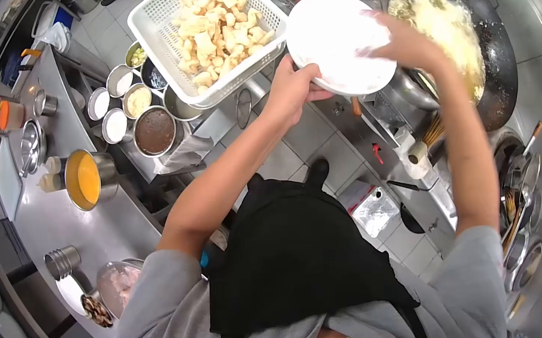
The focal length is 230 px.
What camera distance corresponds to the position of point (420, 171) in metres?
0.763

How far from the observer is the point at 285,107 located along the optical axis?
32.2 centimetres

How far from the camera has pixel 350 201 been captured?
4.406 ft

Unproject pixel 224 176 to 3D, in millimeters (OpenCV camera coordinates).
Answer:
(-68, 11, 336)

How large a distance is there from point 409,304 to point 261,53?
563 millimetres

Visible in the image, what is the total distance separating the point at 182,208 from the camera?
340 mm

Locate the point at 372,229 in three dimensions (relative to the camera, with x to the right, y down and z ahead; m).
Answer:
(0.590, 0.364, 1.233)

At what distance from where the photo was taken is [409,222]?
1346mm

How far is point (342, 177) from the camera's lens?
5.068 ft

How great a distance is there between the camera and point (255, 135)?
32.9cm

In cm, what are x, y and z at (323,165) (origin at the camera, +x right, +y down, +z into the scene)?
(35.6, -2.5, 155.6)

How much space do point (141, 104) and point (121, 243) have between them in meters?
0.510

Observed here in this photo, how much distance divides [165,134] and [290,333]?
649 millimetres

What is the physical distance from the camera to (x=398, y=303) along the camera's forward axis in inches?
7.57

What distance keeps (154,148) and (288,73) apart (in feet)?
1.690

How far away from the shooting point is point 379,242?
1576 mm
